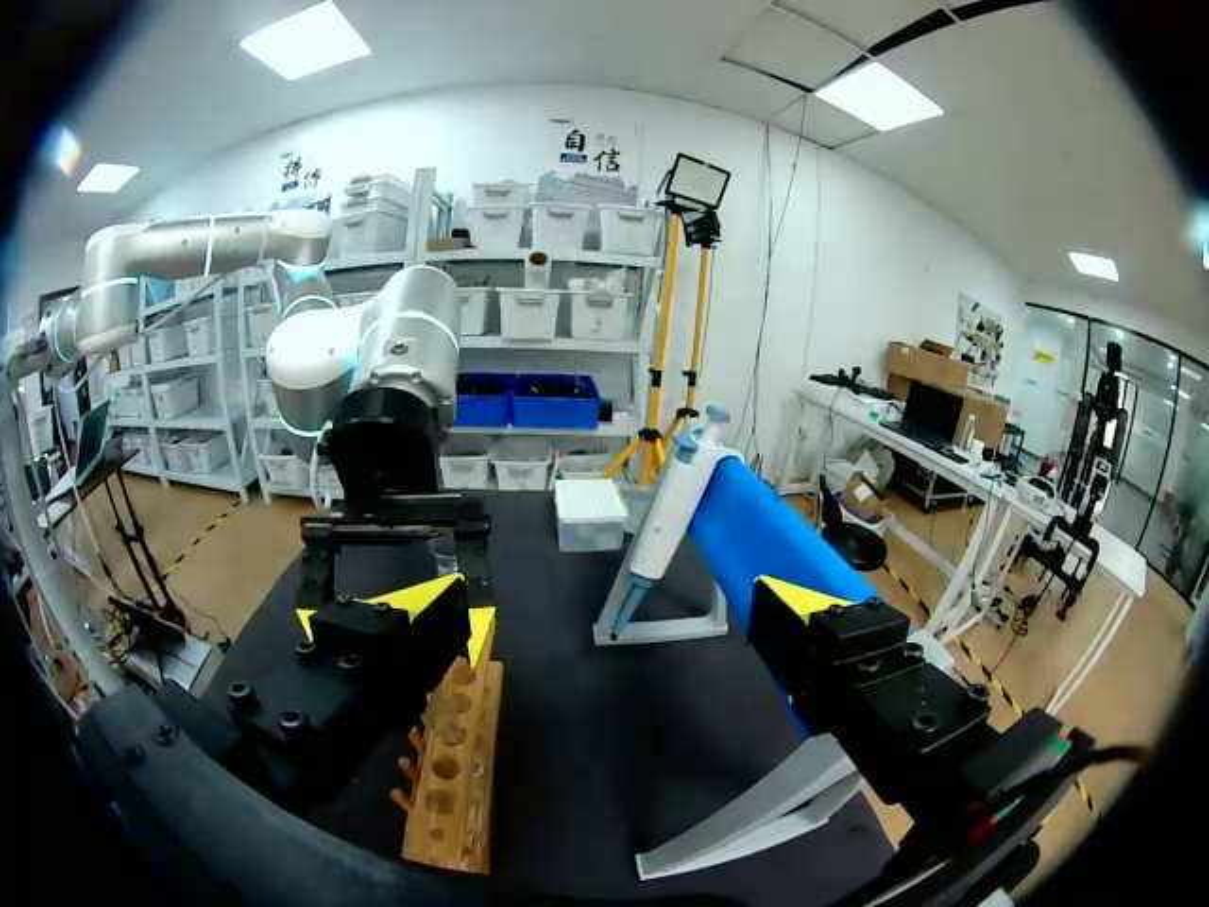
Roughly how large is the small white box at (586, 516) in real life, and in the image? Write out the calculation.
True size ≈ 10.2 cm
Edges: (558, 516), (626, 516)
Size in the image = 626 - 558 = 68 px
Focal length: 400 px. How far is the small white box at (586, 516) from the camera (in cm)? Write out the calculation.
Depth = focal length × true size / size in the image = 400 × 10.2 / 68 = 60.0 cm
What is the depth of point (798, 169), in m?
2.122
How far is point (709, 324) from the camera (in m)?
2.390
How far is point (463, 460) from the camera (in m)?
1.939
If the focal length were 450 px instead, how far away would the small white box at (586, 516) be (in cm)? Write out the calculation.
Depth = focal length × true size / size in the image = 450 × 10.2 / 68 = 67.5 cm
